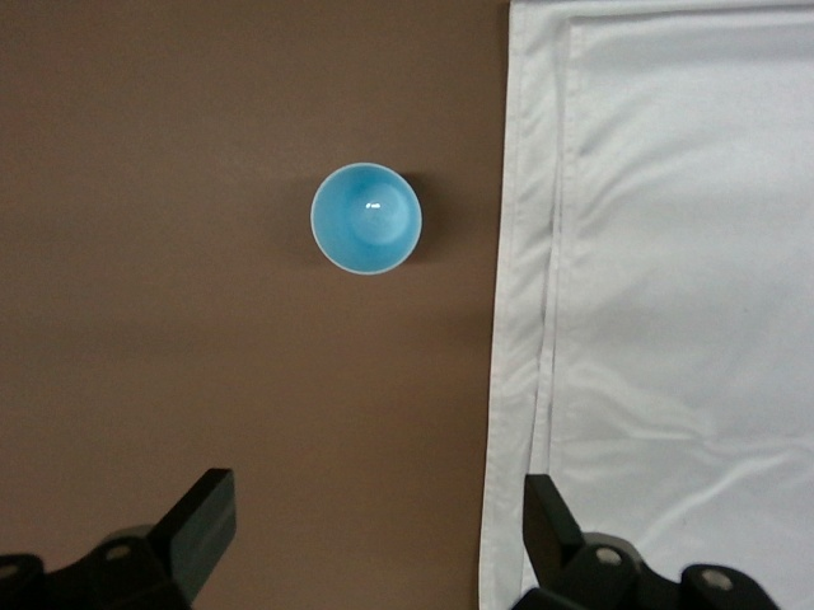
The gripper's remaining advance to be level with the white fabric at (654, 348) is 27.3 cm.
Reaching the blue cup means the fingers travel 2.9 cm to the left, 12.4 cm up and 26.6 cm forward.
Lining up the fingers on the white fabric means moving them 22.6 cm to the right and 0.4 cm up.
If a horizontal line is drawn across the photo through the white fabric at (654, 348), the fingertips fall below it.
